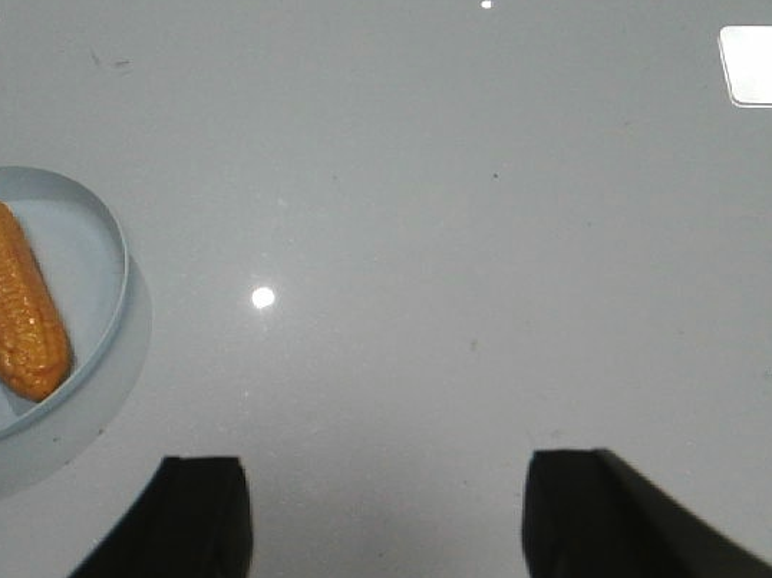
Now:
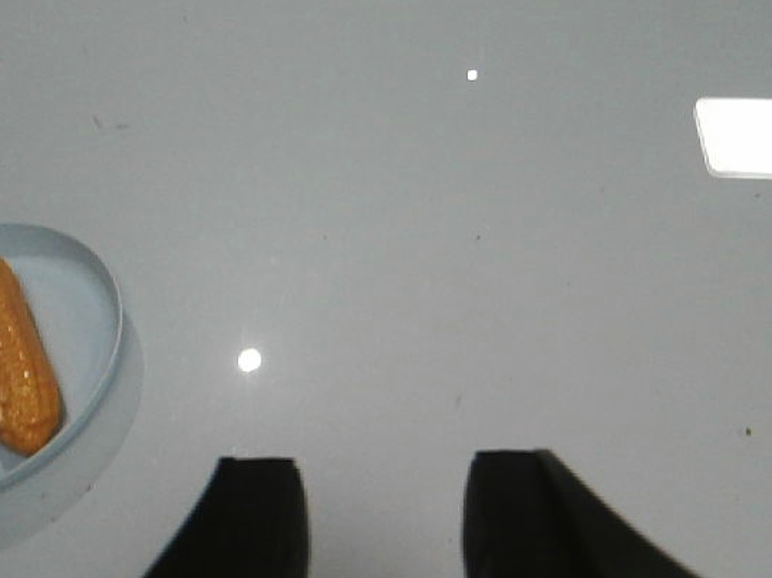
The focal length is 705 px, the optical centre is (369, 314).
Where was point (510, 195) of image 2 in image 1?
[526, 130]
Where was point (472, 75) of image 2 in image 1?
[487, 4]
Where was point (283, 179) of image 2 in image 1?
[289, 117]
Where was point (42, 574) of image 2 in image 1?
[57, 518]
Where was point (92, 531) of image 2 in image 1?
[105, 475]
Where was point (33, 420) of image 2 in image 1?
[41, 366]
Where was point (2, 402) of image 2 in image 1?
[8, 348]
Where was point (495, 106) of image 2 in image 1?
[511, 37]
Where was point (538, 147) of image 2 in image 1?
[556, 79]
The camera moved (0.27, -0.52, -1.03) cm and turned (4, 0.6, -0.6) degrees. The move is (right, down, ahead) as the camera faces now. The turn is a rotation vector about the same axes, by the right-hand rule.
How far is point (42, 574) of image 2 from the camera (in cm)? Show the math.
Same point in image 1: (57, 518)
Lens distortion: small
With the camera's turn undone = (57, 518) rotated by (-4, -0.6, 0.6) degrees = (38, 570)
Disparity in x = 38 - 42 = -4 px, too small to triangulate
Estimated depth ~ 34.4 cm
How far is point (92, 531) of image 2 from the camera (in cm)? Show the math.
Same point in image 1: (105, 475)
Lens distortion: small
With the camera's turn undone = (105, 475) rotated by (-4, -0.6, 0.6) degrees = (90, 526)
Disparity in y = 526 - 531 = -5 px, too small to triangulate
Estimated depth ~ 35.5 cm
